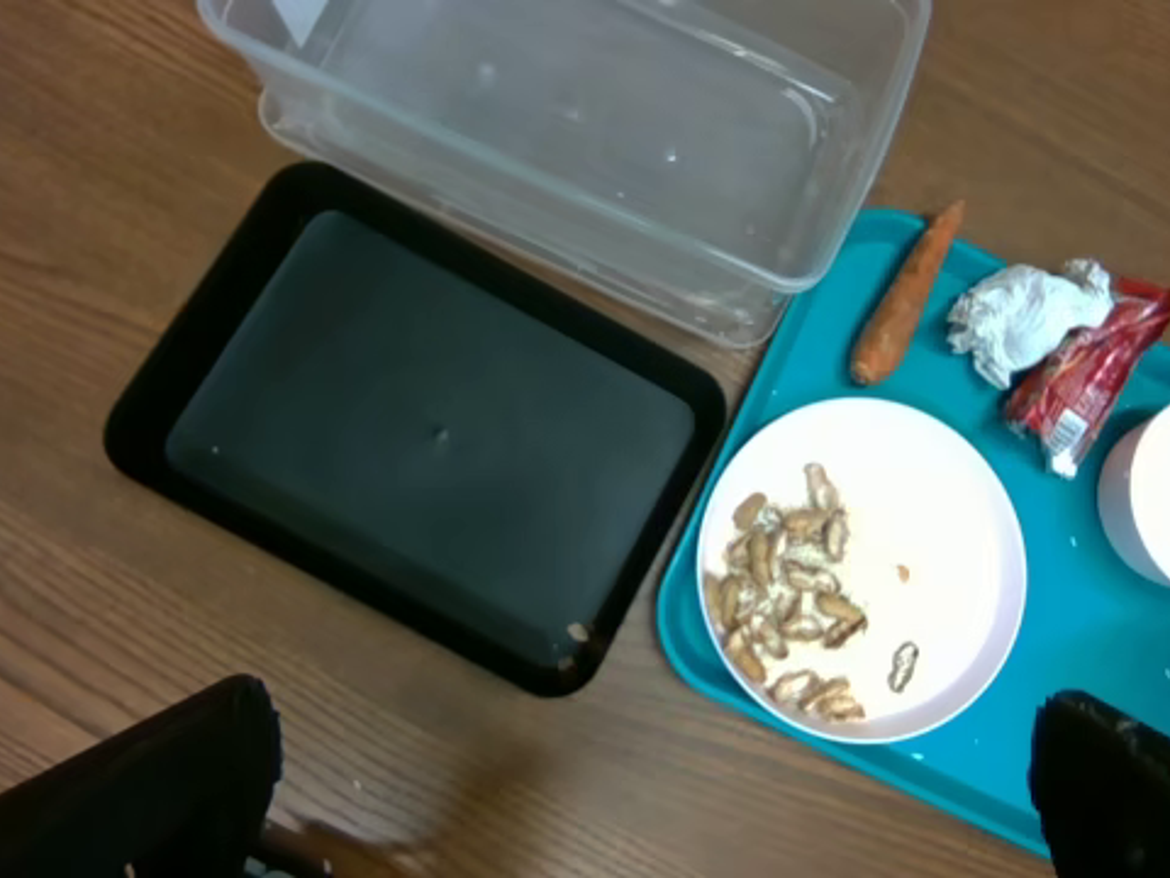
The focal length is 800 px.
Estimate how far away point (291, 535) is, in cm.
41.7
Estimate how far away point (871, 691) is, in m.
0.436
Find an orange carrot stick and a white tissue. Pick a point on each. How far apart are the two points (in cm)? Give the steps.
Orange carrot stick: pixel (890, 328), depth ~ 44.7 cm
White tissue: pixel (1027, 306), depth ~ 44.5 cm
Gap in the image plane ~ 7.8 cm
Depth gap = 44.7 - 44.5 = 0.2 cm
Total distance = sqrt(gap in the image plane**2 + depth gap**2) = sqrt(7.8**2 + 0.2**2) = 7.8 cm
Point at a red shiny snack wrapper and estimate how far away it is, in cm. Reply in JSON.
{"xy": [1063, 398], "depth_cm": 45.4}
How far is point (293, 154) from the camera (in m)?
0.447
